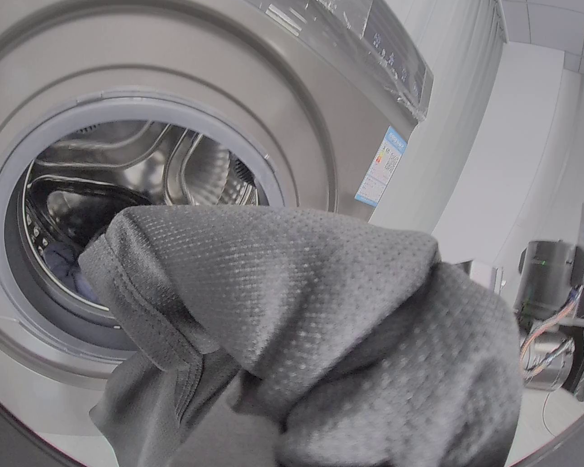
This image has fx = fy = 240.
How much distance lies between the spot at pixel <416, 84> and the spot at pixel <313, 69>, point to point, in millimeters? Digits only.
180
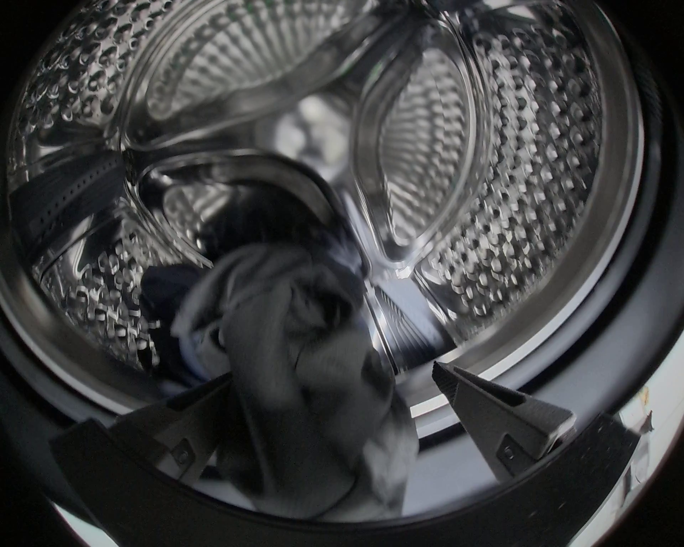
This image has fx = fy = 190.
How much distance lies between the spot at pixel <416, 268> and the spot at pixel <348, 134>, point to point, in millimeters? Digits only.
235
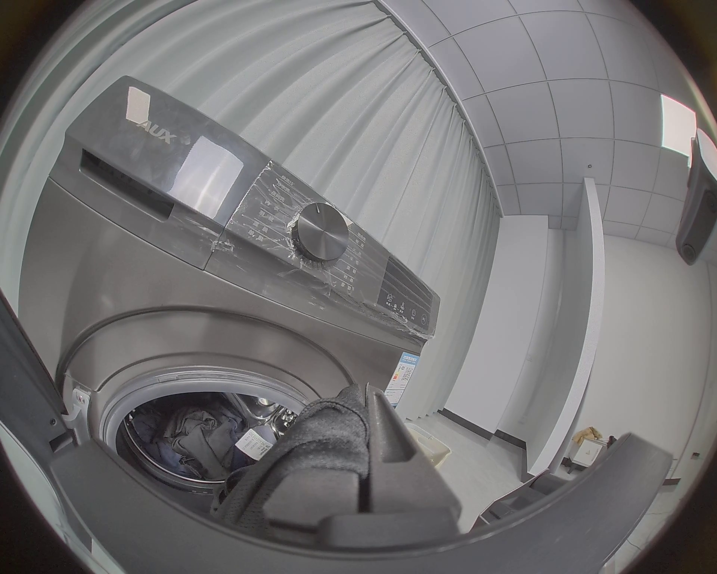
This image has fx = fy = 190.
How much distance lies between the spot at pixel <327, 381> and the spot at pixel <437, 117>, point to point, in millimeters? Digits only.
1862
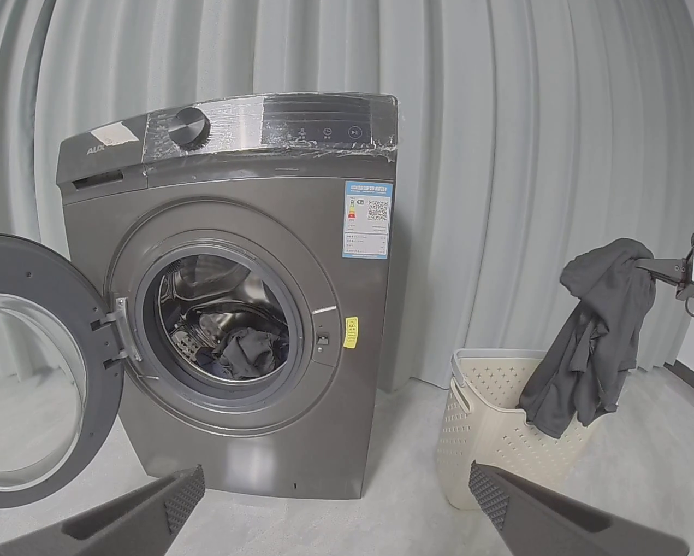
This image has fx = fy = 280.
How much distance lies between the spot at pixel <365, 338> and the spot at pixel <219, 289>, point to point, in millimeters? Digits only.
473
